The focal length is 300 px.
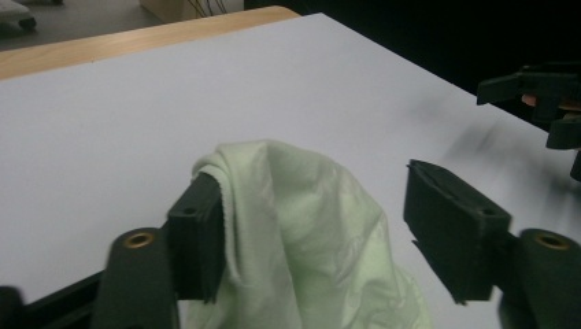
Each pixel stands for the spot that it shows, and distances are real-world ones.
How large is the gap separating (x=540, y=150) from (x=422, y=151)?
175mm

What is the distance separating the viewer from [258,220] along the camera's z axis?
0.094m

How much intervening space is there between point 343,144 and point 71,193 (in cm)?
23.4

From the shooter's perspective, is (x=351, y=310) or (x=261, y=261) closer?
(x=261, y=261)

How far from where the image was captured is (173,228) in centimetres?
6.8

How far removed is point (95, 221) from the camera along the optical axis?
0.201m

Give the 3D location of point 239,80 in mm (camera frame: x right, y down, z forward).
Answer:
(-61, -100, 350)

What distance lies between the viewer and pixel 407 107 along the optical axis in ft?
1.240

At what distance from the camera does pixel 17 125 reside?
244 mm

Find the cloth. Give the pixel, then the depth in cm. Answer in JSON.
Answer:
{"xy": [322, 273], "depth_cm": 15.0}

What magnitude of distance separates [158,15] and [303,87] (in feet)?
5.684

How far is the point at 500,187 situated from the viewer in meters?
0.305

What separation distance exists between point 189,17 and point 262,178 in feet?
5.565

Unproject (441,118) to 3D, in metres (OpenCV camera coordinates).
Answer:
(0.192, -0.058, 0.376)

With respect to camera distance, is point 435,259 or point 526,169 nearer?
point 435,259

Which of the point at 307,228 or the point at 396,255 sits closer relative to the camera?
the point at 307,228

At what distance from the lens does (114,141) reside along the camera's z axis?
0.251 m

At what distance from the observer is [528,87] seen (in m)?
0.296
